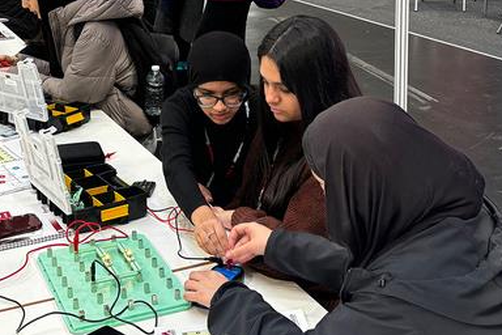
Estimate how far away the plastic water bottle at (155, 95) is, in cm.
328.5
